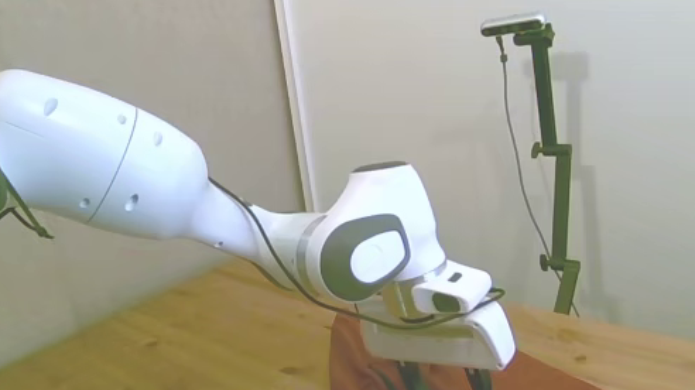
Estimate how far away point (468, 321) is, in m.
0.620
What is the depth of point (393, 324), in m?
0.706
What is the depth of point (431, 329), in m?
0.670
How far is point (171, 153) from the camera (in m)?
0.466
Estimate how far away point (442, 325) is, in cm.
65.7
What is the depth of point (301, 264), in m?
0.600
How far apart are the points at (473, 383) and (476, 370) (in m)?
0.020
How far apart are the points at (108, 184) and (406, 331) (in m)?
0.409
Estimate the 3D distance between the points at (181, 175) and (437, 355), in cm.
38.4
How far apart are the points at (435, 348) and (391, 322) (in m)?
0.064
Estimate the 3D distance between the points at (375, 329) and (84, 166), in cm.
43.2
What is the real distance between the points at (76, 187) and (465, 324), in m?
0.426
